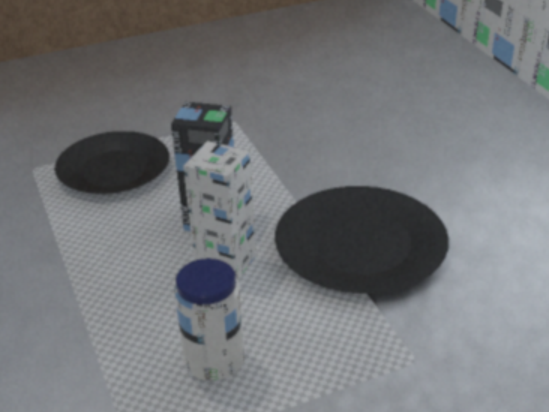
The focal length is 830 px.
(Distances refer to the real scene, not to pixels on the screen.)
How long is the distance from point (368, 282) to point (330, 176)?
0.967 ft

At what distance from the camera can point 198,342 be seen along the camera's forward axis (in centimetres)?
102.8

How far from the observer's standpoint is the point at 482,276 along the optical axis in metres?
1.226

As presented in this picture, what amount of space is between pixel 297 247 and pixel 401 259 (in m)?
0.158

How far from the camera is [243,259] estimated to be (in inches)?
48.61

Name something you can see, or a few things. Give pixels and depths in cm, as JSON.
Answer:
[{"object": "box", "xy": [221, 206], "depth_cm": 115.0}, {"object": "plate", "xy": [362, 240], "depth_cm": 129.5}, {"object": "jar", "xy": [209, 318], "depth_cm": 100.2}]

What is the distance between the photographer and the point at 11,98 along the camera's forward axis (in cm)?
170.5

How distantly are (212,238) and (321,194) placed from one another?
10.14 inches

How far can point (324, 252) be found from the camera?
127.4 cm

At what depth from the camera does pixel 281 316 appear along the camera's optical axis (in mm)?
1168

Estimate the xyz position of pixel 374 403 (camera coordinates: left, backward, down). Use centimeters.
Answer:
(-12.6, -103.7, 24.9)

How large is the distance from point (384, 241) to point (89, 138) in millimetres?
595

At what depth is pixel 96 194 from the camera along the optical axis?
4.559ft

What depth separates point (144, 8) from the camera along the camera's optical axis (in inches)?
74.72

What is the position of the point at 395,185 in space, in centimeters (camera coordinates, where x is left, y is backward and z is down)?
(-20.6, -142.0, -3.6)
